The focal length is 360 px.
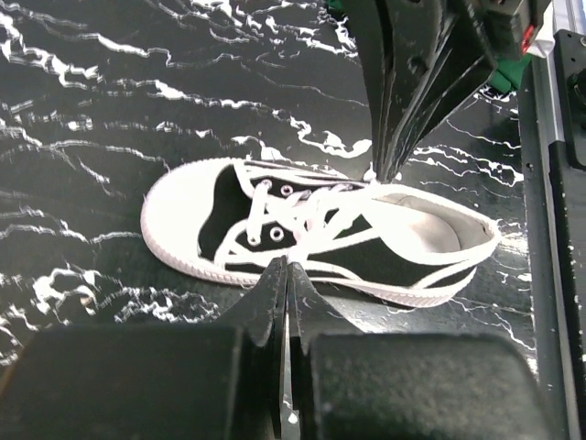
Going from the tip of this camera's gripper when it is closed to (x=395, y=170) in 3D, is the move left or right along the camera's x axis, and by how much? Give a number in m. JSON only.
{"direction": "right", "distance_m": 0.059}

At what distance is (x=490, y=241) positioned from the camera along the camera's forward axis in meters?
0.219

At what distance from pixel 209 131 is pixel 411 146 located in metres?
0.186

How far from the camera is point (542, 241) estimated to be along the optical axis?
34.2cm

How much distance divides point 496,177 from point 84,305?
0.379 meters

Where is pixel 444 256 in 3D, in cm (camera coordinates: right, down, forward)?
(9.3, 2.0, 22.1)

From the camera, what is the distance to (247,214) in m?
0.246

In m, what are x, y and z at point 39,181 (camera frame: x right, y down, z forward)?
(-0.198, -0.032, 0.274)

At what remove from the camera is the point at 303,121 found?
0.336 m

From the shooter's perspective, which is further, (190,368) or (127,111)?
(127,111)

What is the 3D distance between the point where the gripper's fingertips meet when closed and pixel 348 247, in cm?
8.3

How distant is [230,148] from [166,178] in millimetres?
75

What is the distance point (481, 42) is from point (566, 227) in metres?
0.283

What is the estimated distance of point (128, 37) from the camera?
33.6 centimetres

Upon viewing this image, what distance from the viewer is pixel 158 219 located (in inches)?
9.55

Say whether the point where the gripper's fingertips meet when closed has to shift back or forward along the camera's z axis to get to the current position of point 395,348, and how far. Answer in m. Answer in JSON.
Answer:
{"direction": "back", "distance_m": 0.116}

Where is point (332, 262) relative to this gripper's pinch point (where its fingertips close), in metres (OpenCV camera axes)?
(0.026, 0.006, 0.080)

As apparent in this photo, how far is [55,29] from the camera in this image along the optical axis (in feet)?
1.066

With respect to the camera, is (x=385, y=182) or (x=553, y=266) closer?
(x=385, y=182)

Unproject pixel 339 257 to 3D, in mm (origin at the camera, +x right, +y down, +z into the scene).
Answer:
(28, 21, 227)

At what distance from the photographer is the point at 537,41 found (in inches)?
14.79

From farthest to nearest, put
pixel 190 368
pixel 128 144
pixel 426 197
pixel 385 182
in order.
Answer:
pixel 128 144 > pixel 426 197 > pixel 385 182 > pixel 190 368

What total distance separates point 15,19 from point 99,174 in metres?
0.178

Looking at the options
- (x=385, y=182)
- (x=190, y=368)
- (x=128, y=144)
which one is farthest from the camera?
(x=128, y=144)

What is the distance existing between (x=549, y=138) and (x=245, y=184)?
0.351m

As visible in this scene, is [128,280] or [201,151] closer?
[128,280]

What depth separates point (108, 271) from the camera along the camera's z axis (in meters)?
0.260
